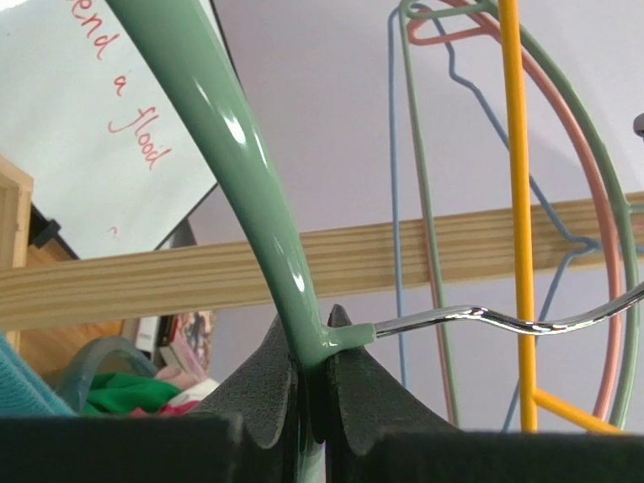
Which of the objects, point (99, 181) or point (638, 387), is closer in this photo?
point (99, 181)

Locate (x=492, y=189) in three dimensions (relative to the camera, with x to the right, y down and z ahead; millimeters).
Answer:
(320, -97, 1026)

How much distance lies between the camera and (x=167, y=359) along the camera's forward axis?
80.1cm

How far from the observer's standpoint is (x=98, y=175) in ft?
1.872

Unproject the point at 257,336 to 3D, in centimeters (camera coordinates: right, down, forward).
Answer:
(-13.2, 19.3, 110.9)

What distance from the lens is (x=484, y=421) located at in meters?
0.937

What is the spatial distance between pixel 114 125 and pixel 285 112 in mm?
377

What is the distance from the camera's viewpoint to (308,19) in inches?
30.84

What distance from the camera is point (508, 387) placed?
3.159 ft

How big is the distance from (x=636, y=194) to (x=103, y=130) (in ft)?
1.575

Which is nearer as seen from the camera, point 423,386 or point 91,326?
point 91,326

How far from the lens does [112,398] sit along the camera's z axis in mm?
503

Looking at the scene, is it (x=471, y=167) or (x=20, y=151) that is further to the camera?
(x=471, y=167)

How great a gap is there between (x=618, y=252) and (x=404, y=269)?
0.134 metres

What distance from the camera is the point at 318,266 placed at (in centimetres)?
39.2

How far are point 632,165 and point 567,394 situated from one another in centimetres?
41.5

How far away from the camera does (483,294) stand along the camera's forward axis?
1.075 meters

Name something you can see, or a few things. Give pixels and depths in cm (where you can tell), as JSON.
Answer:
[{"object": "whiteboard", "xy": [38, 107], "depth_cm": 48.8}, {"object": "green hanger", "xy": [209, 157]}]
